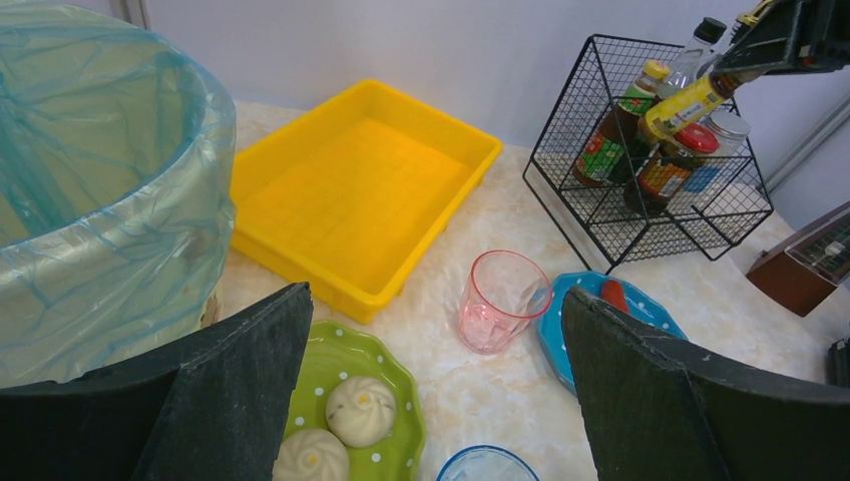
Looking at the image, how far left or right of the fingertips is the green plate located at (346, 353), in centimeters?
8.3cm to the left
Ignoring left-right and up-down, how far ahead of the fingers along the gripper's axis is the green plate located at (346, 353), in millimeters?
104mm
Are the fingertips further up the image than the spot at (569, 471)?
yes
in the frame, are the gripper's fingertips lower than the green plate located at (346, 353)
no
